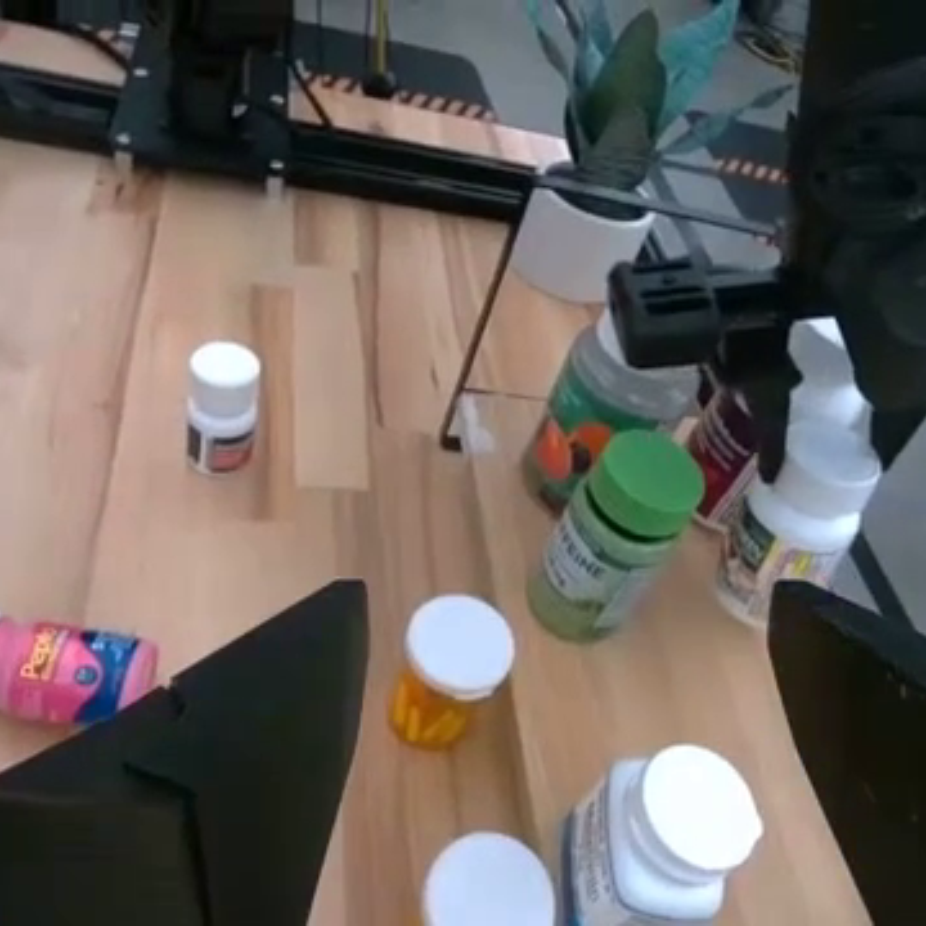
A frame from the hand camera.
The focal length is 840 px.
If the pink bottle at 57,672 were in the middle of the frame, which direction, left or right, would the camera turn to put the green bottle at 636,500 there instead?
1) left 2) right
2)
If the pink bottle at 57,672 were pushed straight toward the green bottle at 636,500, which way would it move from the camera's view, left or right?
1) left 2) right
2)
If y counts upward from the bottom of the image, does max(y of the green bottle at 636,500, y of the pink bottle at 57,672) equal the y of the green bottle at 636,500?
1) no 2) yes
2)
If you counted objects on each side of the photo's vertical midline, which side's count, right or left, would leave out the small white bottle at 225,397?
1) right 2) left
1)
